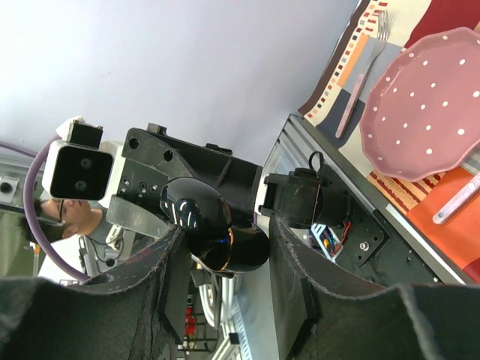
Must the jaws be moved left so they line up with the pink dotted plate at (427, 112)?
no

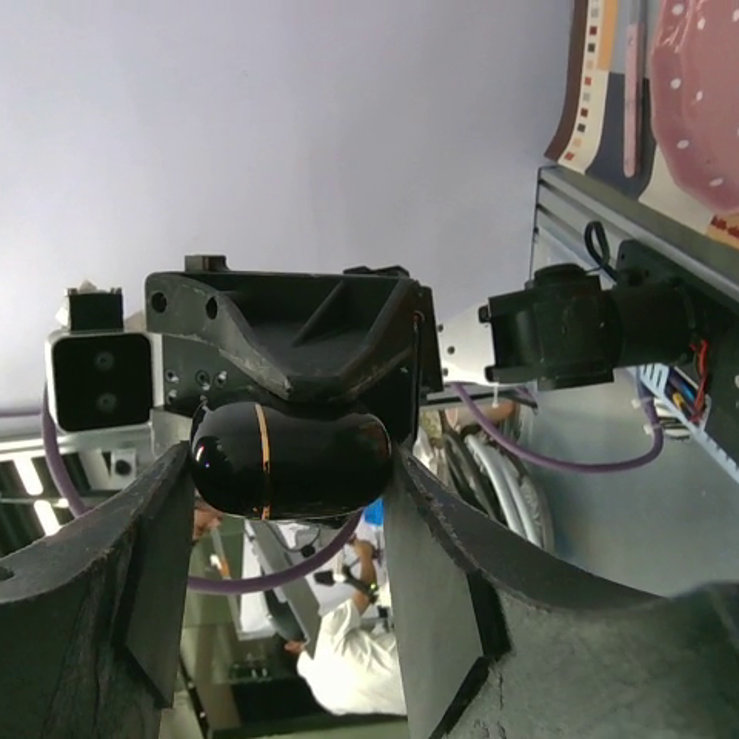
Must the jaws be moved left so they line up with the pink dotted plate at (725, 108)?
no

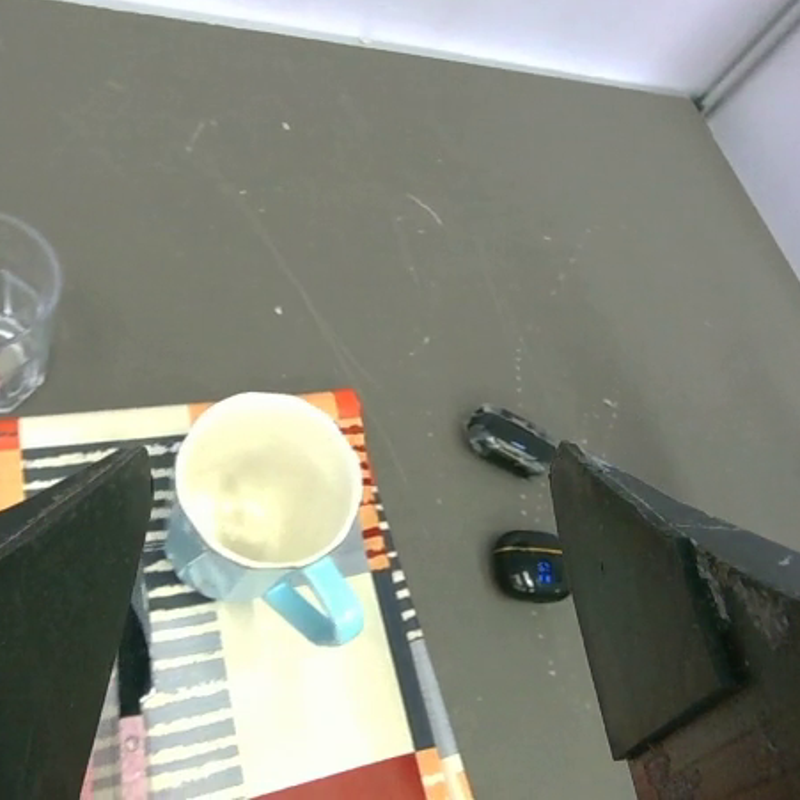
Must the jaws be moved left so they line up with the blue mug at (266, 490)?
yes

